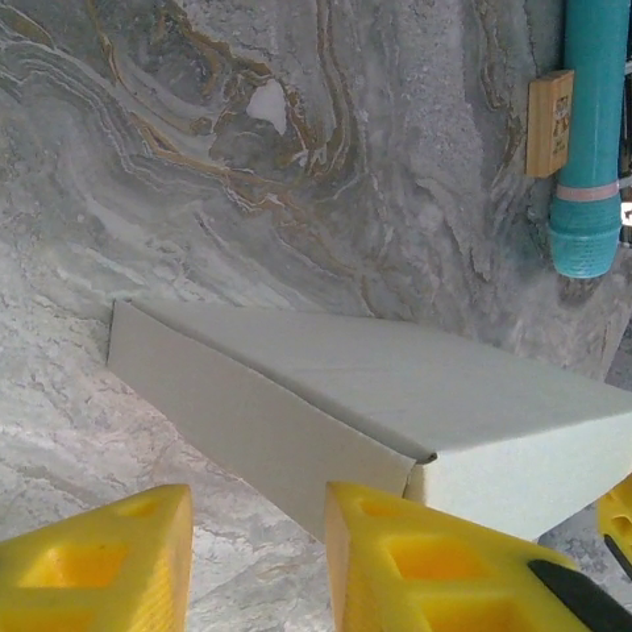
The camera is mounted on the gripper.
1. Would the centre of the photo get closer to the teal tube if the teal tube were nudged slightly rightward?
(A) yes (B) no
(B)
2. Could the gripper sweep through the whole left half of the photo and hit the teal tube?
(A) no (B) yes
(A)
